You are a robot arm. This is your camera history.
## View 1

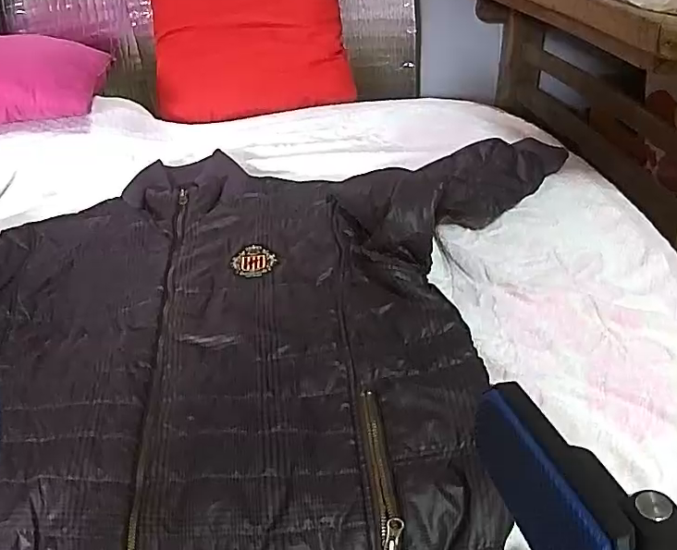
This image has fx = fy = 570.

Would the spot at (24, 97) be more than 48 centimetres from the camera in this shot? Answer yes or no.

Yes

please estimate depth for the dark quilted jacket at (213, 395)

Approximately 44.4 centimetres

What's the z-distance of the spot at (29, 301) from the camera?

Approximately 54.9 centimetres

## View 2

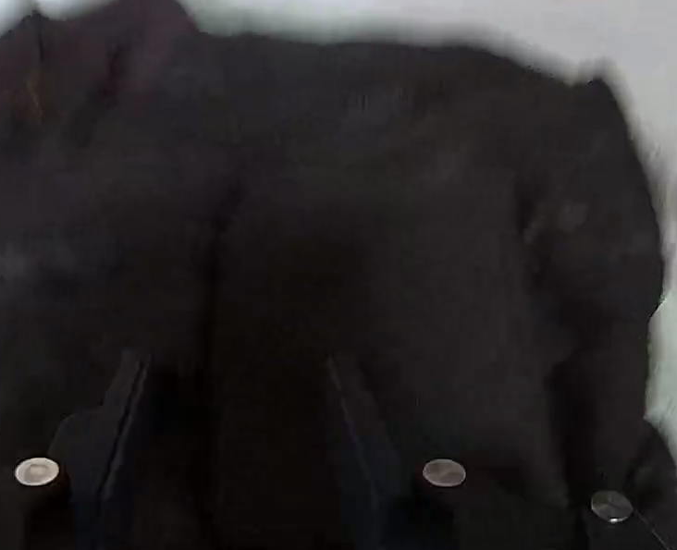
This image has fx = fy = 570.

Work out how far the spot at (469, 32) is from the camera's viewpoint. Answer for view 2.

Approximately 25.0 centimetres

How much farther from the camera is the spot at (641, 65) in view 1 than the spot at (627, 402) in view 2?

46.1 centimetres

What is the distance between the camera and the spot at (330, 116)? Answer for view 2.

Approximately 20.2 centimetres

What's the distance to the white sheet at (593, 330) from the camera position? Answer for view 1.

Approximately 51.8 centimetres

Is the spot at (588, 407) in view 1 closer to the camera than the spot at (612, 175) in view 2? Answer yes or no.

No

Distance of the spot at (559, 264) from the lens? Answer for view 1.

Approximately 60.1 centimetres

